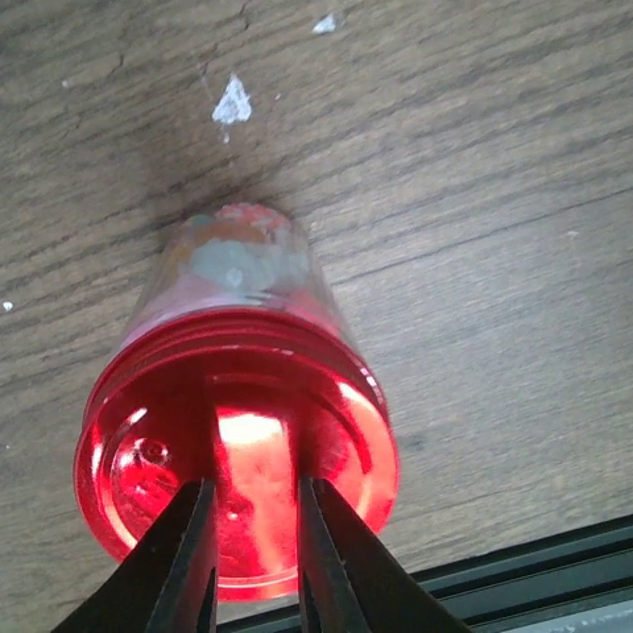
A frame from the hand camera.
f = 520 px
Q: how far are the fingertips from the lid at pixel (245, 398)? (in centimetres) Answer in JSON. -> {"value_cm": 2.2}
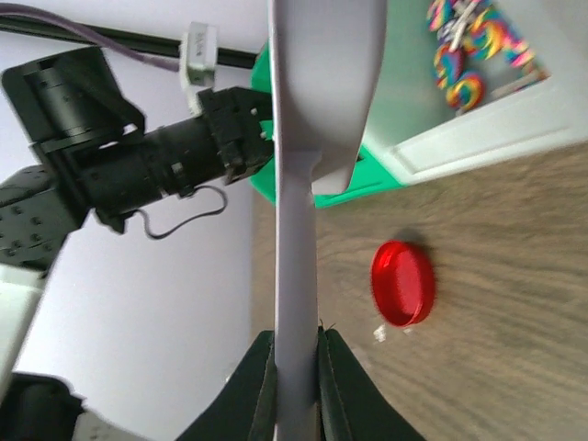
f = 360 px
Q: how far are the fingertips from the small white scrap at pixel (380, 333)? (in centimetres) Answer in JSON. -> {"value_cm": 23.5}
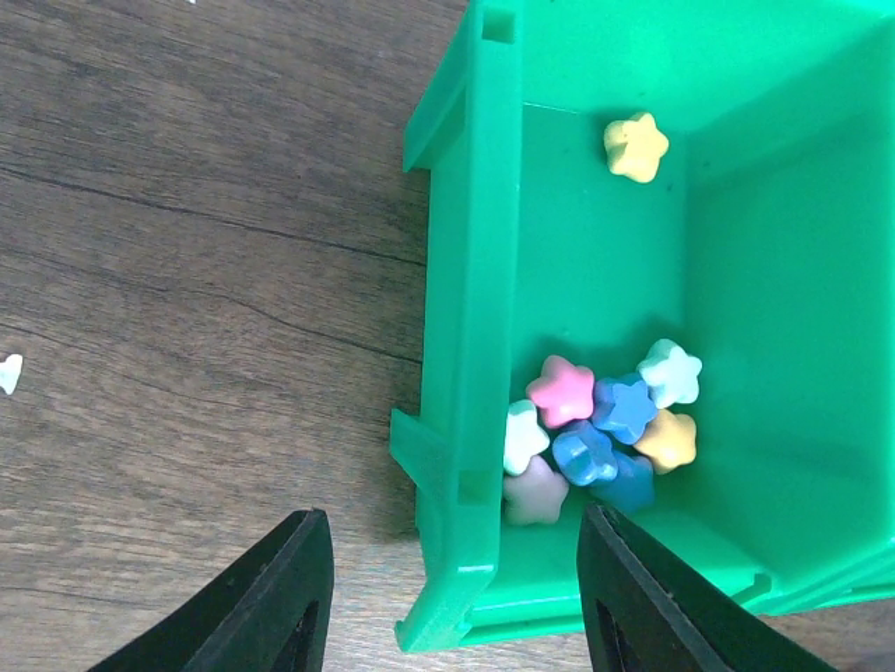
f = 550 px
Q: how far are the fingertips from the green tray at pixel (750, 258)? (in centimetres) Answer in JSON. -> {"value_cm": 14.1}
